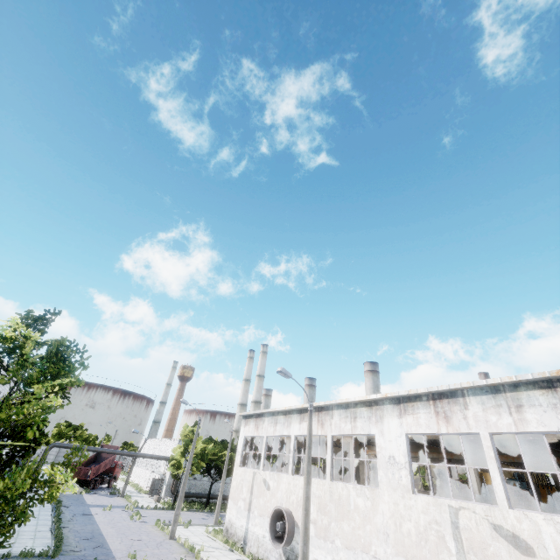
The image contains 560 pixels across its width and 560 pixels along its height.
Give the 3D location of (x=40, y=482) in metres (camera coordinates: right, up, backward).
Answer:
(-6.82, -5.77, -7.98)

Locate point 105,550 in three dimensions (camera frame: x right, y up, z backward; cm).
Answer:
(-1147, -1779, -1839)

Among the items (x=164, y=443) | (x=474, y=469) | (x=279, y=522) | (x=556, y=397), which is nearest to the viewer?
(x=556, y=397)

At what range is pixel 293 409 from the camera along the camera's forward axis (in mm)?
23469

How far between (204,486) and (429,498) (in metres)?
43.1

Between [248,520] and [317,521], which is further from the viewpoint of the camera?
[248,520]

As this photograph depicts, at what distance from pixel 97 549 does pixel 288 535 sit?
1266 centimetres

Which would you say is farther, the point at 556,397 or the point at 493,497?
the point at 493,497

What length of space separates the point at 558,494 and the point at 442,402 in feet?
46.7

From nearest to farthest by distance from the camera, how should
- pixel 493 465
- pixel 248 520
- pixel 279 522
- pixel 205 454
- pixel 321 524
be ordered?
1. pixel 493 465
2. pixel 321 524
3. pixel 279 522
4. pixel 248 520
5. pixel 205 454

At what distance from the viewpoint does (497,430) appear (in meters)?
12.1

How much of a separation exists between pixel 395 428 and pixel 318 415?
21.6 feet

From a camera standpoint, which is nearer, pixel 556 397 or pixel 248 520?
pixel 556 397

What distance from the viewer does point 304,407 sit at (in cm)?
2198

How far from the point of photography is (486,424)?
12469 millimetres

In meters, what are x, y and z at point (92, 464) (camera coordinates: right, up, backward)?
(-29.91, -29.35, -44.62)

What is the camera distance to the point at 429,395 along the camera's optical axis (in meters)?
15.0

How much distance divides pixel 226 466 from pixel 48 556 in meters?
18.5

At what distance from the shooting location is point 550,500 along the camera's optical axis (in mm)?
22062

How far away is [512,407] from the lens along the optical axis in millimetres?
11969

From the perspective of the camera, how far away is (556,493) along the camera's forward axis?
1900cm

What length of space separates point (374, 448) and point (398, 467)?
24575 millimetres

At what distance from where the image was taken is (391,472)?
15.0 m
